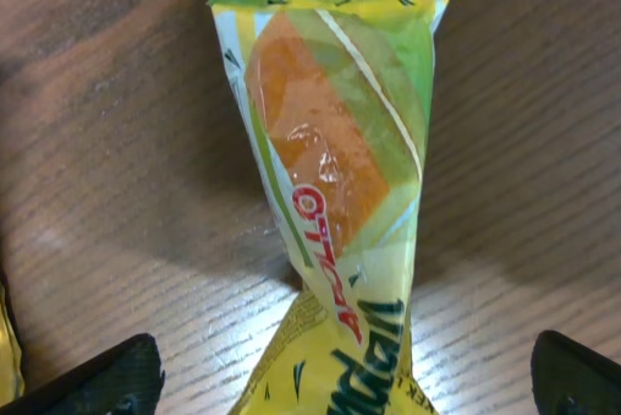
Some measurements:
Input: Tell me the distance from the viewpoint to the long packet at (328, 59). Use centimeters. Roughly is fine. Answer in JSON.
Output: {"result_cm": 7}
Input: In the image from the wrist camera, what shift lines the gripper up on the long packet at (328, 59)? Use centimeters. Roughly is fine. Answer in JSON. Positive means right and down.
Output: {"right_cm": 0, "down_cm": -7}
